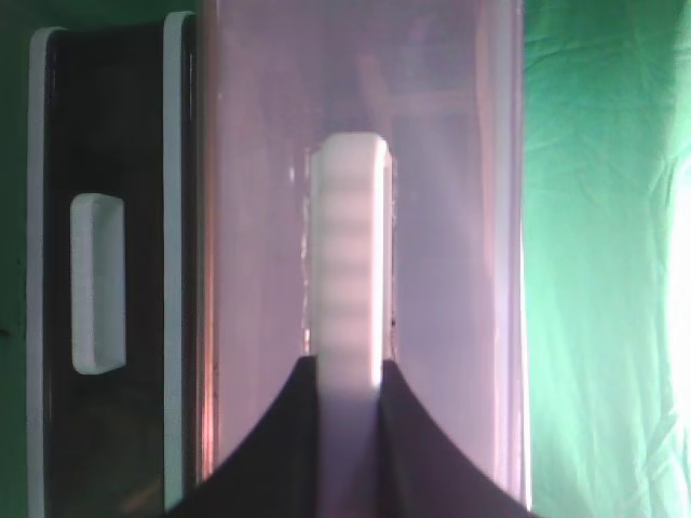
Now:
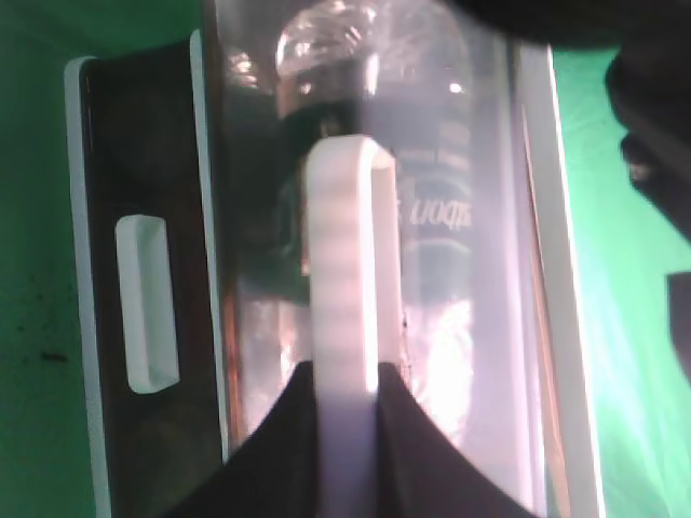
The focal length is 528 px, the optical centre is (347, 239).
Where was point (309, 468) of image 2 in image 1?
on the gripper
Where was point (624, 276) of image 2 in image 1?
[572, 294]
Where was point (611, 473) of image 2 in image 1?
[544, 481]
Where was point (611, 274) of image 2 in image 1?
[560, 290]
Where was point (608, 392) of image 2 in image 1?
[547, 403]
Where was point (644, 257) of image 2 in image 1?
[592, 277]
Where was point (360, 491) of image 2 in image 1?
moved
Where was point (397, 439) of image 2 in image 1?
on the gripper
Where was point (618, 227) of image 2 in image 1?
[570, 246]
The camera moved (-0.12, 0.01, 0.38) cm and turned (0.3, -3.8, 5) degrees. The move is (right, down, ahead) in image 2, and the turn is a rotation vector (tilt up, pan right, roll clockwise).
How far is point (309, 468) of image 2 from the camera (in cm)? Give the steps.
Same point in image 1: it moves with the camera, so can't triangulate
Estimated depth ≈ 7.9 cm
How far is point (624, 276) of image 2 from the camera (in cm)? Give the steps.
Same point in image 1: (572, 294)
Lens distortion: small
Without the rotation = (572, 294) rotated by (-0.3, 3.8, -5) degrees = (619, 277)
Shift in x = 619 - 624 = -5 px, too small to triangulate
Estimated depth ≈ 41.2 cm
